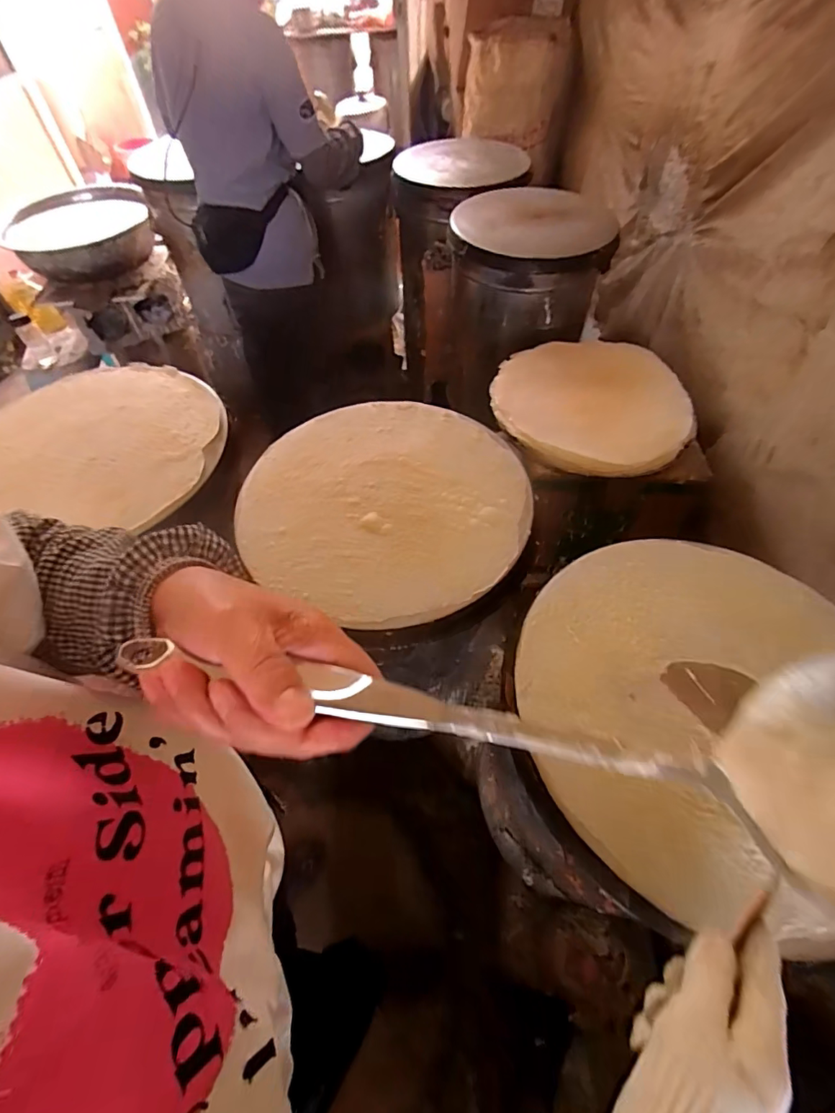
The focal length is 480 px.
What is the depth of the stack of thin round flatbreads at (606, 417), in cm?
99.9
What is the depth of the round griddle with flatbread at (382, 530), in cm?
63.7
